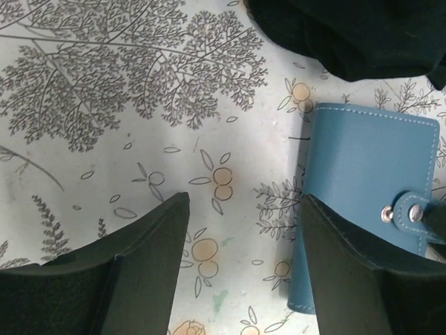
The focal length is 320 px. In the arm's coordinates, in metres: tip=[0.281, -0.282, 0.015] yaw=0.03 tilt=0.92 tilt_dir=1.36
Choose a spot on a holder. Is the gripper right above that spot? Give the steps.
Holder: at (368, 165)
Where the gripper would land: (239, 197)
Gap right in the picture ≈ 0.062 m
Gap up in the picture ≈ 0.016 m
Picture right, in the arm's axes = (cos(yaw), sin(yaw)) = (cos(0.03), sin(0.03)) = (1.000, 0.030)
Picture up, in the arm's axes = (-sin(yaw), cos(yaw)) = (-0.030, 1.000)
Move = gap right × picture right + gap up × picture up = 0.062 × (1.000, 0.030) + 0.016 × (-0.030, 1.000) = (0.062, 0.018) m
Goal = tip + move = (0.281, -0.282) + (0.062, 0.018) = (0.343, -0.264) m
Length of the move = √(0.062² + 0.018²) = 0.065 m
Lined up (within 0.02 m)? 0.065 ≥ 0.02, so no
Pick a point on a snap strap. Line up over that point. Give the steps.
Snap strap: at (409, 212)
Where the gripper would land: (239, 197)
Gap right in the picture ≈ 0.085 m
Gap up in the picture ≈ -0.008 m
Picture right, in the arm's axes = (cos(yaw), sin(yaw)) = (cos(0.03), sin(0.03)) = (1.000, 0.030)
Picture up, in the arm's axes = (-sin(yaw), cos(yaw)) = (-0.030, 1.000)
Move = gap right × picture right + gap up × picture up = 0.085 × (1.000, 0.030) + (-0.008) × (-0.030, 1.000) = (0.085, -0.005) m
Goal = tip + move = (0.281, -0.282) + (0.085, -0.005) = (0.366, -0.287) m
Length of the move = √(0.085² + (-0.005)²) = 0.085 m
Lined up already (within 0.02 m)? 0.085 ≥ 0.02, so no
